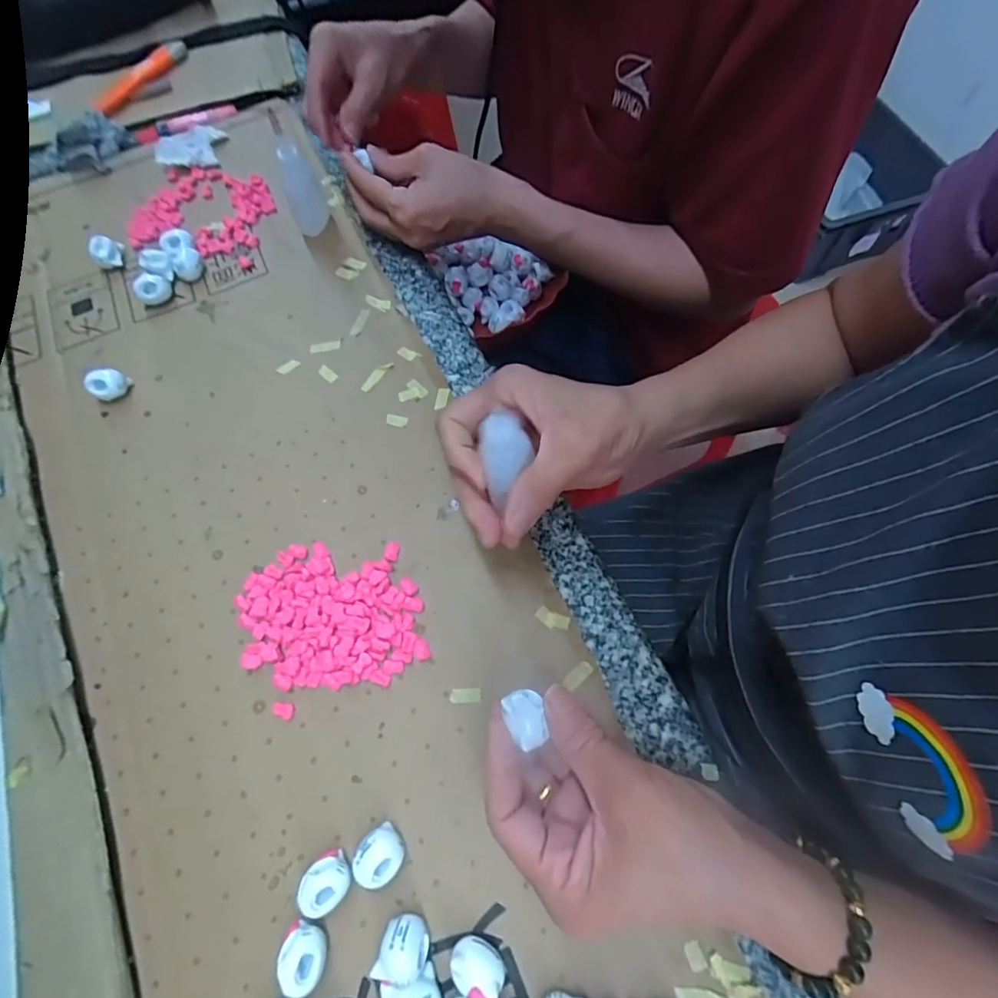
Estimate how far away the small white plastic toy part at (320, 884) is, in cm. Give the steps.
Edges: (299, 910), (348, 862)
Physical size ~ 3.4 cm
Size in the image = sqrt((348 - 299)**2 + (910 - 862)**2) = 69 px
Focal length ~ 530 px
Distance from the camera = focal length * physical size / size in the image = 530 * 3.4 / 69 = 26.1 cm
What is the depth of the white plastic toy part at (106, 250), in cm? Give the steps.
Edges: (87, 251), (123, 251)
Physical size ~ 2.9 cm
Size in the image = 123 - 87 = 36 px
Distance from the camera = focal length * physical size / size in the image = 530 * 2.9 / 36 = 42.7 cm
